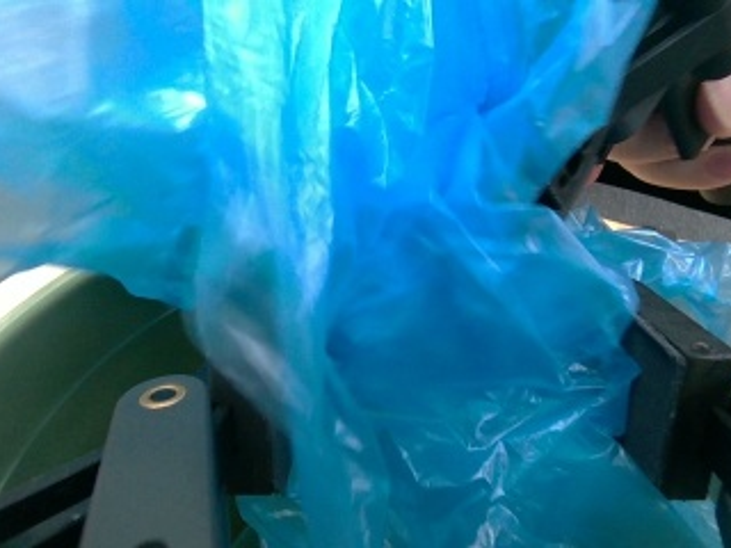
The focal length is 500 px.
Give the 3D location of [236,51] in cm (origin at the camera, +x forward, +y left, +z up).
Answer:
(6.4, 1.6, 2.8)

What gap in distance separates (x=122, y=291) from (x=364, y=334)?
0.121 m

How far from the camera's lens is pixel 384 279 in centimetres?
7.2

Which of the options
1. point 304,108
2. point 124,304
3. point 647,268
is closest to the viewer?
point 304,108

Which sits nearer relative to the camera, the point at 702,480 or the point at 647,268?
the point at 702,480

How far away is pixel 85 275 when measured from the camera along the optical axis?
0.514ft

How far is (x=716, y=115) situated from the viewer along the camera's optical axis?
10.8 cm

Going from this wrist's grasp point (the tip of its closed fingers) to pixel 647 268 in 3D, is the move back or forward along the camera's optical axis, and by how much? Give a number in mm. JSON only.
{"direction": "back", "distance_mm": 18}

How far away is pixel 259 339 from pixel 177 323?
12.9cm

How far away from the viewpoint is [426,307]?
0.074 m

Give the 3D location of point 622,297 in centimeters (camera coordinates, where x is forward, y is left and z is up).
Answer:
(7.6, -4.1, -0.4)

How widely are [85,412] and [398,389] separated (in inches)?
5.18

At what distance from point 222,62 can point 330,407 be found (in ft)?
0.159

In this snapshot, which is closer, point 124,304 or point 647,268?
point 647,268

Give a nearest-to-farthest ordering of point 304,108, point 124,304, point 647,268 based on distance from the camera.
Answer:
point 304,108 < point 647,268 < point 124,304

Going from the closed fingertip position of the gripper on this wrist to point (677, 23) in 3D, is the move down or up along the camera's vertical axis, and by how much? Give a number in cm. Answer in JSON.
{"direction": "up", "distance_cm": 5.6}

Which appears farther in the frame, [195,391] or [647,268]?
[647,268]

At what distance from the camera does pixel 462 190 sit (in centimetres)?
7.0

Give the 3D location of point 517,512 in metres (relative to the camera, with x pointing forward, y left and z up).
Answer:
(0.077, -0.024, -0.038)

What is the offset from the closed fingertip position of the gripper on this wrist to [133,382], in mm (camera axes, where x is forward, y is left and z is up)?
(66, 99, -30)

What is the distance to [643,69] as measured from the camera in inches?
3.73

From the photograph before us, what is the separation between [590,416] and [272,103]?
6.7 centimetres

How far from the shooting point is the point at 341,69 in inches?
2.59

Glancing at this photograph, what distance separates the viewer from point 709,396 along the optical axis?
2.62 inches

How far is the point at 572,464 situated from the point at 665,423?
1.6cm

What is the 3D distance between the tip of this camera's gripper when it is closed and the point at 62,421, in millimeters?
126

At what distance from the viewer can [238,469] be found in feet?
0.249
